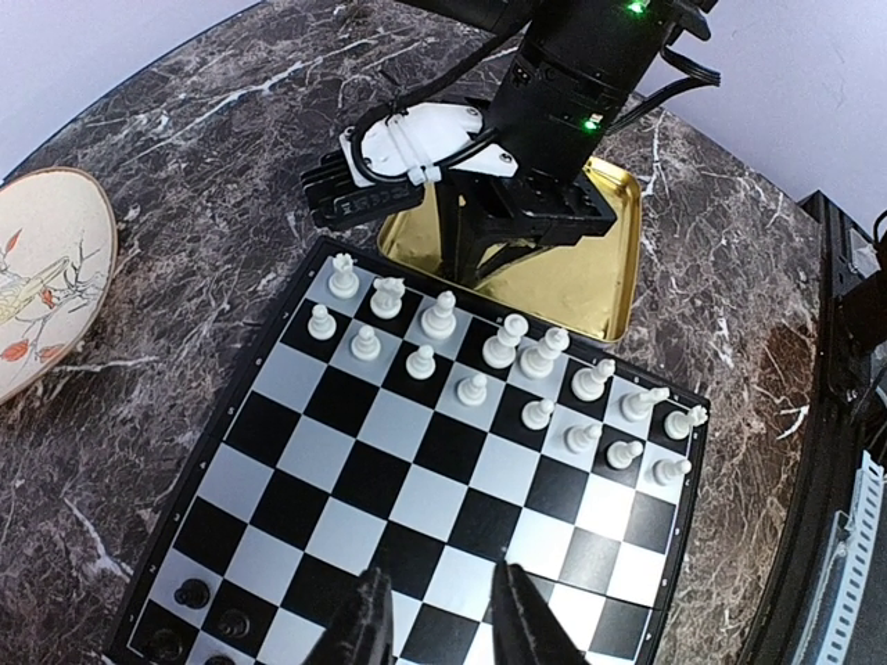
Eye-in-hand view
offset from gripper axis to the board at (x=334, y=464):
left 5.3 centimetres; down 6.8 centimetres
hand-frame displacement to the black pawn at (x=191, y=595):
left 12.0 centimetres; down 10.6 centimetres; forward 5.7 centimetres
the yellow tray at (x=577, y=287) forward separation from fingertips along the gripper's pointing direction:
24.4 centimetres
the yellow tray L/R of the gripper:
right
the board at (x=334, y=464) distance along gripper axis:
12.4 centimetres
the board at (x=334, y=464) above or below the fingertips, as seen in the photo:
above
